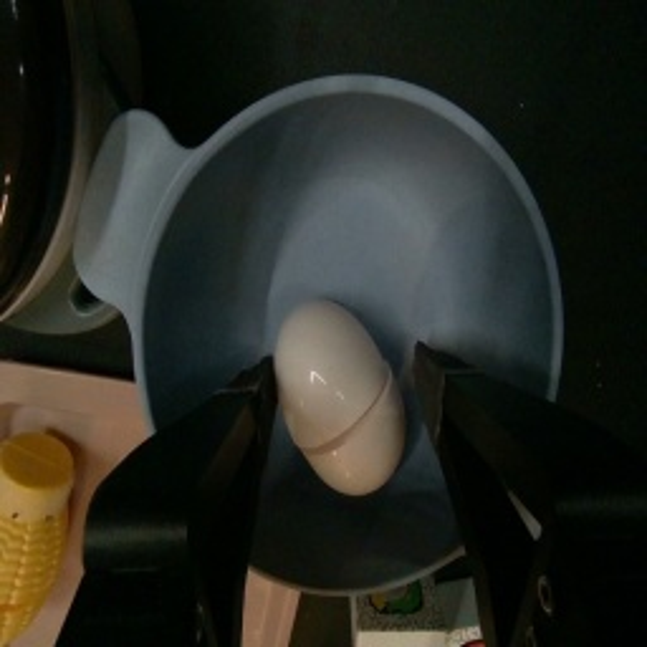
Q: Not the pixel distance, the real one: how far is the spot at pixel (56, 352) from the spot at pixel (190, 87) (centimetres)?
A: about 9.9 cm
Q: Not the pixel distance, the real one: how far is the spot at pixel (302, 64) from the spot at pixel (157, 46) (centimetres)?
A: about 5.3 cm
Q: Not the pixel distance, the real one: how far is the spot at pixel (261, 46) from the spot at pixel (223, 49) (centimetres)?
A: about 1.4 cm
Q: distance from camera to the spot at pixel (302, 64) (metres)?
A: about 0.148 m
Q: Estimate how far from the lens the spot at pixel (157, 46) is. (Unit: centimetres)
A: about 14.5 cm
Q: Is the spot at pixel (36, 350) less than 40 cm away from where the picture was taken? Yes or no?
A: yes
